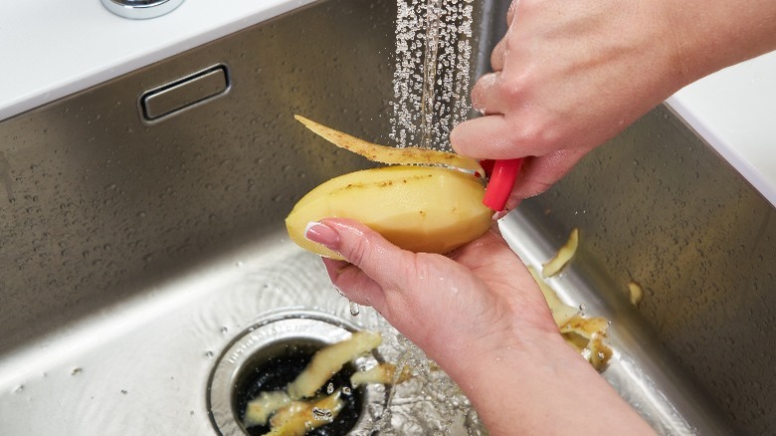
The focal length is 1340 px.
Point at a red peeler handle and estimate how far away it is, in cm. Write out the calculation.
Pixel: (500, 182)
Edges: (491, 209), (507, 159)
Size in pixels = √((507 - 491)² + (209 - 159)²) = 52 px
Actual size ≈ 3.2 cm
Distance from the camera = focal length × actual size / size in pixels = 1340 × 3.2 / 52 = 82.5 cm
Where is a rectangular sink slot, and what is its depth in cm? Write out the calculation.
Pixel: (184, 93)
Edges: (140, 111), (228, 75)
Size in pixels = √((228 - 140)² + (111 - 75)²) = 95 px
Actual size ≈ 6.7 cm
Distance from the camera = focal length × actual size / size in pixels = 1340 × 6.7 / 95 = 94.5 cm
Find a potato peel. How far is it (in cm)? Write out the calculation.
Pixel: (391, 152)
Edges: (293, 116), (483, 170)
Size in pixels = √((483 - 293)² + (170 - 116)²) = 198 px
Actual size ≈ 12.2 cm
Distance from the camera = focal length × actual size / size in pixels = 1340 × 12.2 / 198 = 82.6 cm
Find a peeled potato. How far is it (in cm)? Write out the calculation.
Pixel: (399, 207)
Edges: (293, 207), (486, 207)
Size in pixels = 486 - 293 = 193 px
Actual size ≈ 12.1 cm
Distance from the camera = focal length × actual size / size in pixels = 1340 × 12.1 / 193 = 84.0 cm
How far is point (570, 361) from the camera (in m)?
0.790
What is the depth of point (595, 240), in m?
1.063
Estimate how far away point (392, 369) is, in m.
1.026
